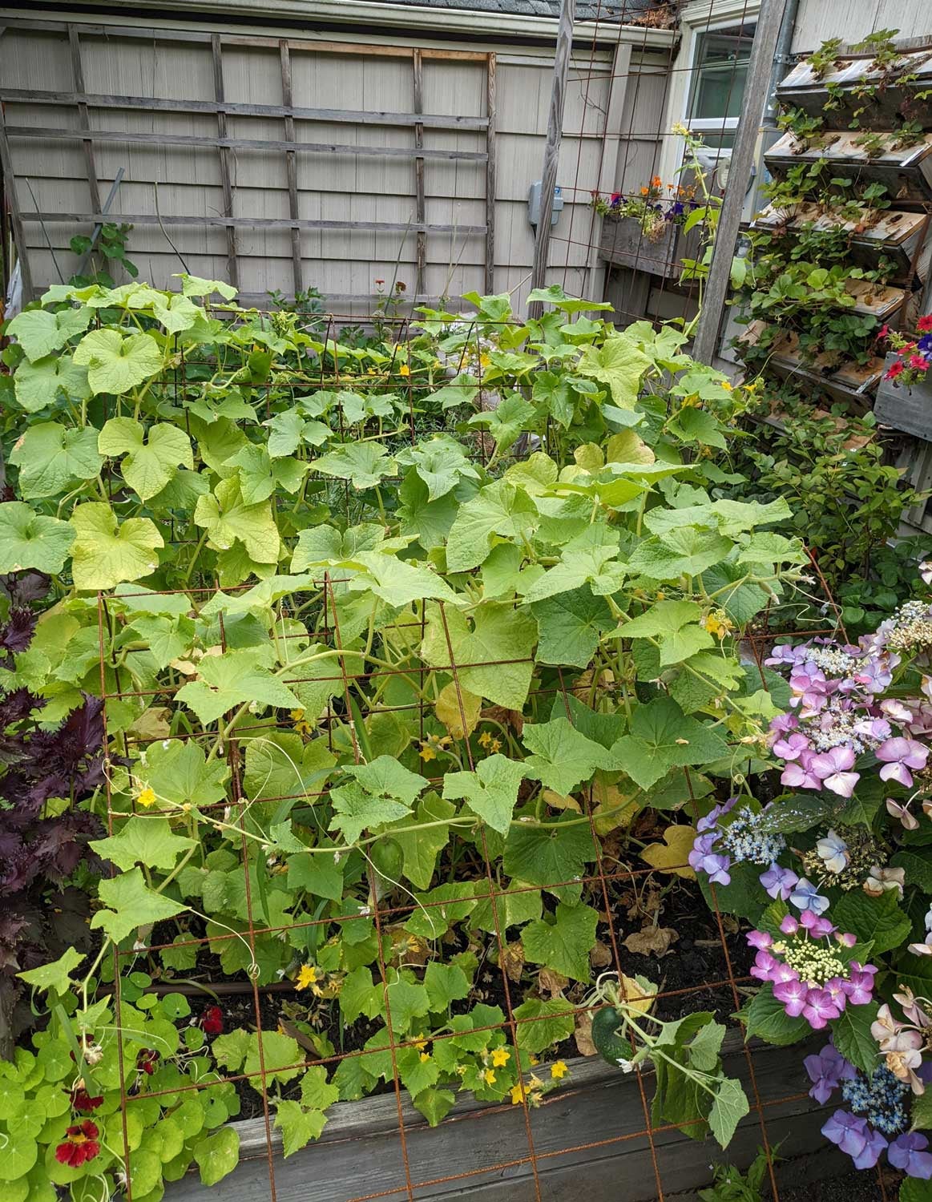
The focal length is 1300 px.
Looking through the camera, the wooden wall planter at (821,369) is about 450 centimetres away.
